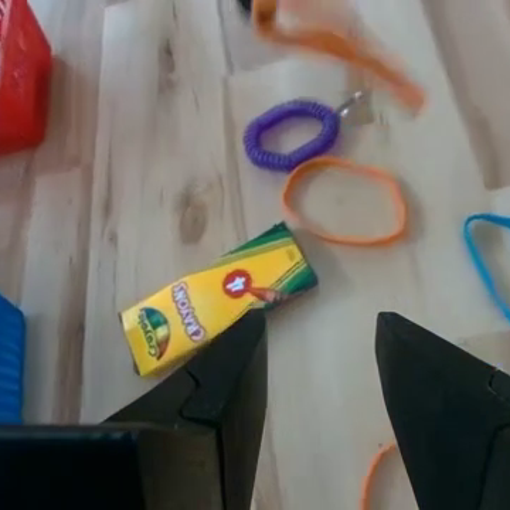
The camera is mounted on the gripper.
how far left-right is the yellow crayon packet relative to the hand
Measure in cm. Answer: left 4.1
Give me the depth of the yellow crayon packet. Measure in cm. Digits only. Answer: 22.5
